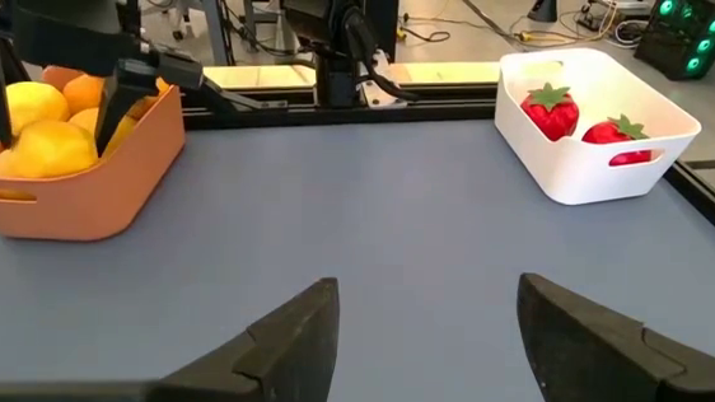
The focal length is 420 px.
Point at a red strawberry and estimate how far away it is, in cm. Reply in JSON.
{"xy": [548, 106], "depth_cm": 44.2}
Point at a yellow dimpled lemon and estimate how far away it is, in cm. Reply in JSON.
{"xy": [36, 102], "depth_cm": 35.6}
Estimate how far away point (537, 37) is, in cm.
325.7
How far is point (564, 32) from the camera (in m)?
3.37
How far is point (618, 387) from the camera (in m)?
0.07
